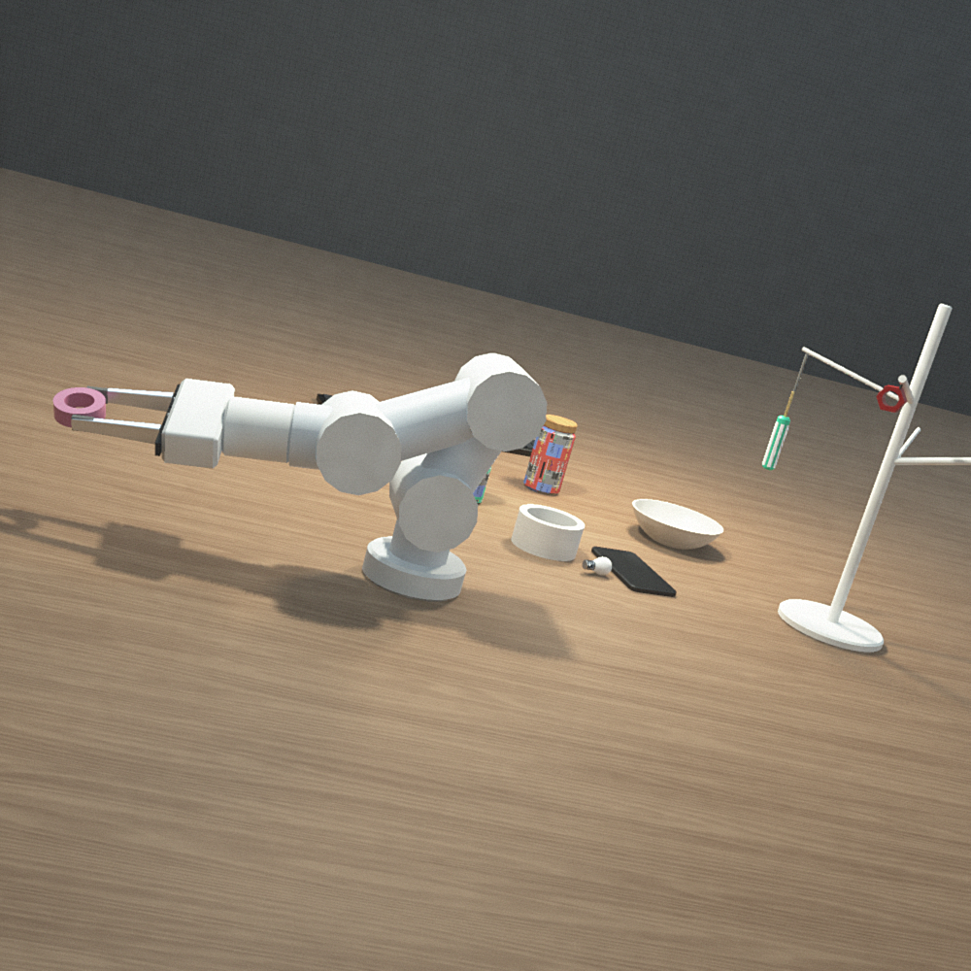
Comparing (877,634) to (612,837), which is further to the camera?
(877,634)

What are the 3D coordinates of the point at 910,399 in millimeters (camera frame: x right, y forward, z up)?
(568, 1605, 115)

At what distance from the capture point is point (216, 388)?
1360mm

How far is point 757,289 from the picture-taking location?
5037mm

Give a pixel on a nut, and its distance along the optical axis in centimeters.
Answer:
(882, 398), 155.8 centimeters

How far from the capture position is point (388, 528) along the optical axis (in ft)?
5.36

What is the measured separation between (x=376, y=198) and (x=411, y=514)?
364.2 centimetres

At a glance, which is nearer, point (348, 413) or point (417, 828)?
point (417, 828)

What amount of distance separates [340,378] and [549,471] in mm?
676

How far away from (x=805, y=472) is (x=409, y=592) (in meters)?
1.72

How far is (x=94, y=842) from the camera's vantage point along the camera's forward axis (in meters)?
0.82

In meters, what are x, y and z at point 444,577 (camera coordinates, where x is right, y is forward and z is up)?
(-0.048, 1.407, -0.108)

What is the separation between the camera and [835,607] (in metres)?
1.70

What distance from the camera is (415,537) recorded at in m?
1.39

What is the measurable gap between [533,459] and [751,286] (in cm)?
327.8

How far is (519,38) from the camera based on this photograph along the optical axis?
4.68 meters

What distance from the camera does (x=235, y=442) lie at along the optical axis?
1314 millimetres

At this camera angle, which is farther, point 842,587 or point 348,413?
point 842,587
